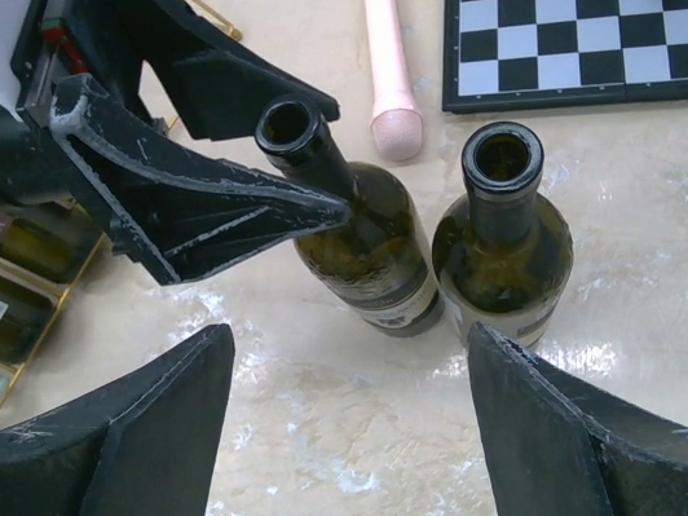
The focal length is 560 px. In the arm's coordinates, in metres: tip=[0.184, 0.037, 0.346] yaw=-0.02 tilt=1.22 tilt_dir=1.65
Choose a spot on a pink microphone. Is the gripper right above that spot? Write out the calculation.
Pink microphone: pixel (396, 117)
Going straight down, the gripper lands at: (457, 458)
Error right in the image ≈ -0.028 m
Error up in the image ≈ 0.284 m
Image right, in the arm's axes = (cos(yaw), sin(yaw)) = (cos(-0.02), sin(-0.02)) = (1.000, -0.020)
Image up, in the arm's axes = (-sin(yaw), cos(yaw)) = (0.020, 1.000)
Move = error right × image right + error up × image up = -0.028 × (1.000, -0.020) + 0.284 × (0.020, 1.000) = (-0.022, 0.285) m
New position = tip + move = (0.184, 0.037) + (-0.022, 0.285) = (0.162, 0.322) m
Length of the move = √((-0.022)² + 0.285²) = 0.286 m
Lined up (within 0.02 m)? 0.286 ≥ 0.02, so no
